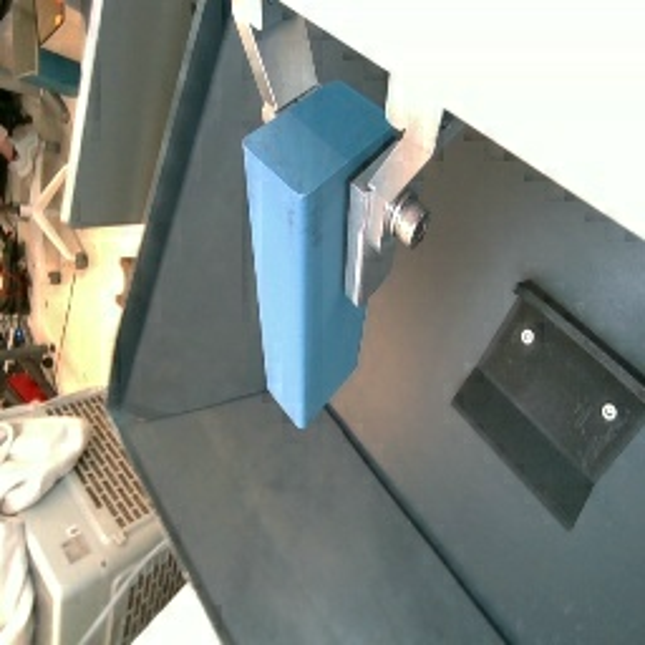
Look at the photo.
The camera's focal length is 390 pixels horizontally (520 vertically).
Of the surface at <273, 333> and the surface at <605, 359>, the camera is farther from the surface at <605, 359>.
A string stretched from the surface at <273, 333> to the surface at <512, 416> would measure 12 in.
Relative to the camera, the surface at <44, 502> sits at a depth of 33 in.
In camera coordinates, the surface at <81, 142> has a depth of 14 in.
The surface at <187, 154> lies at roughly 17 in from the camera.
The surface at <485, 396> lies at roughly 14 in from the camera.
